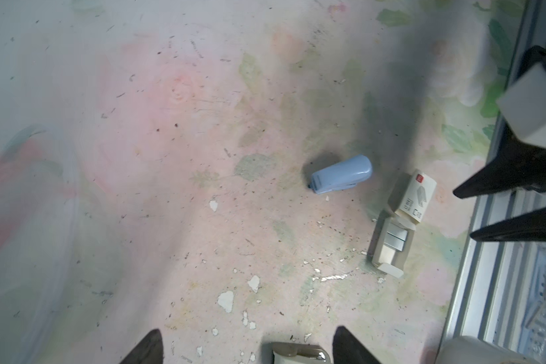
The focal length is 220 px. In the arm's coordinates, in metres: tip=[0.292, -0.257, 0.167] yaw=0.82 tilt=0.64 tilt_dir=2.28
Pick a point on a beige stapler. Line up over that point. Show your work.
Beige stapler: at (302, 361)
Going straight down, the gripper lands at: (232, 282)
Error right in the picture ≈ 0.070 m
Error up in the picture ≈ -0.070 m
Picture right, in the arm's axes = (cos(yaw), sin(yaw)) = (cos(0.82), sin(0.82)) = (0.682, 0.731)
Picture up, in the arm's axes = (-sin(yaw), cos(yaw)) = (-0.731, 0.682)
Move = error right × picture right + error up × picture up = 0.070 × (0.682, 0.731) + (-0.070) × (-0.731, 0.682) = (0.099, 0.003) m
New position = tip + move = (0.292, -0.257) + (0.099, 0.003) = (0.391, -0.254) m
Length of the move = √(0.099² + 0.003²) = 0.099 m
Lined up before moving (within 0.02 m)? 0.099 ≥ 0.02, so no
